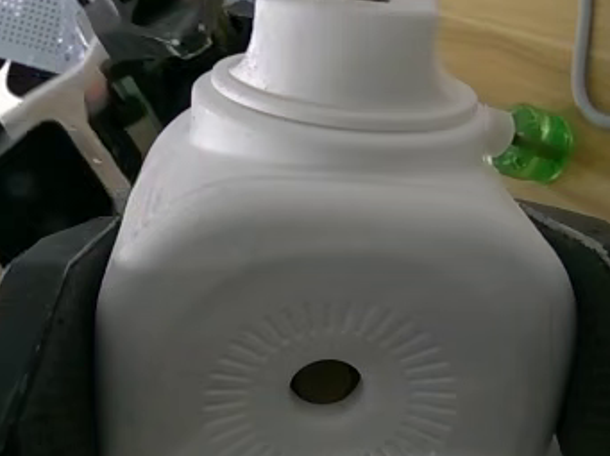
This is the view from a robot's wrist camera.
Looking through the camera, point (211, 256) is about 7.4 cm away.
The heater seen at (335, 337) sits 8.0 cm from the camera.
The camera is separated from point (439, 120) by 8.1 cm.
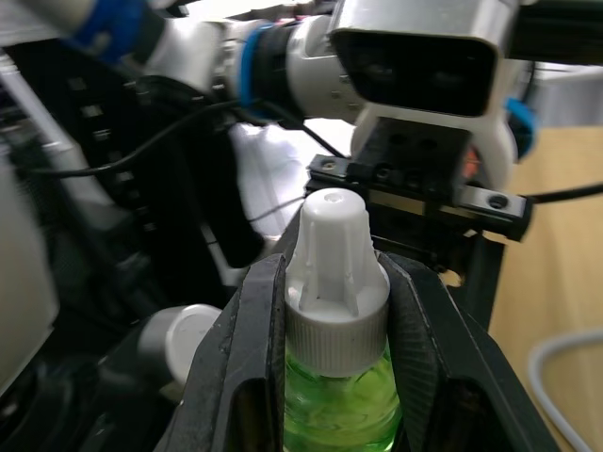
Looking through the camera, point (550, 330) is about 29.1 cm away.
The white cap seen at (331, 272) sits 7.9 cm from the camera.
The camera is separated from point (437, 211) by 12.1 cm.
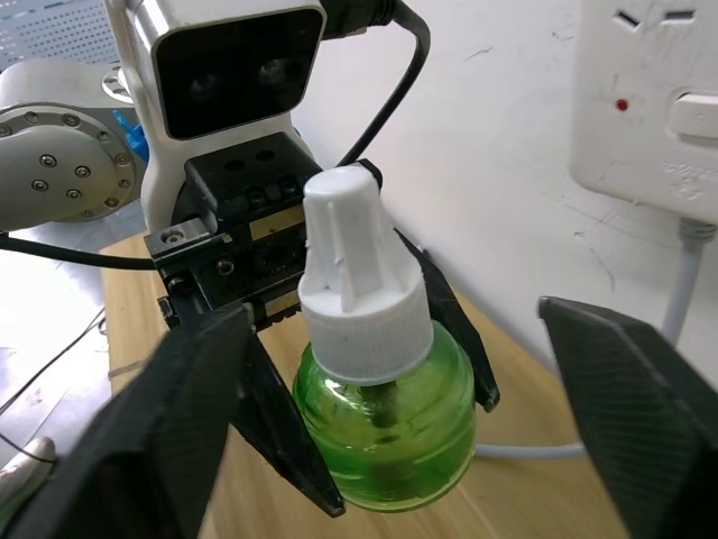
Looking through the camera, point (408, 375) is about 9.4 cm away.
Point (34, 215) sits 18.6 cm from the camera.
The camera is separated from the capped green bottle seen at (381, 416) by 9.6 cm.
